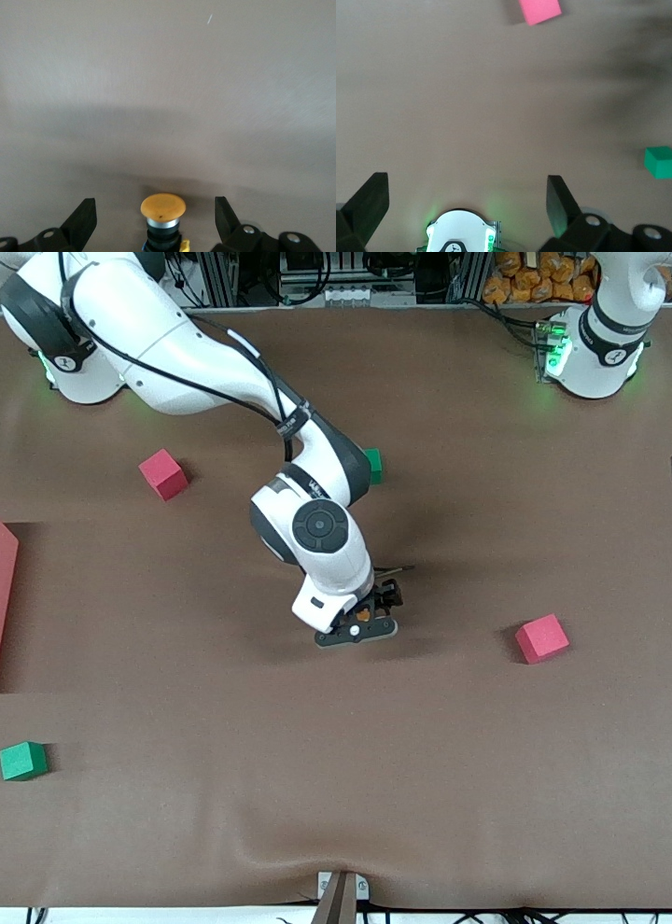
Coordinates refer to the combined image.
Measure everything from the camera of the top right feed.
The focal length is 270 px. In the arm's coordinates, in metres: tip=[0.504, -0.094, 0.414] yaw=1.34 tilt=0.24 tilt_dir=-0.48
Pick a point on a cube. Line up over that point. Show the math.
Cube: at (538, 1)
Where the gripper would land: (491, 54)
Gap right in the image ≈ 0.085 m
Gap up in the image ≈ 0.104 m
Image right, in the arm's axes = (cos(yaw), sin(yaw)) = (cos(1.34), sin(1.34)) = (0.229, 0.973)
Image up, in the arm's axes = (-sin(yaw), cos(yaw)) = (-0.973, 0.229)
Move = gap right · image right + gap up · image up = 0.085 · (0.229, 0.973) + 0.104 · (-0.973, 0.229) = (-0.082, 0.107) m
Goal = tip + move = (0.504, -0.094) + (-0.082, 0.107) = (0.422, 0.013) m
Distance to move = √((-0.082)² + 0.107²) = 0.135 m
Lined up before moving (within 0.02 m)? 0.135 ≥ 0.02, so no
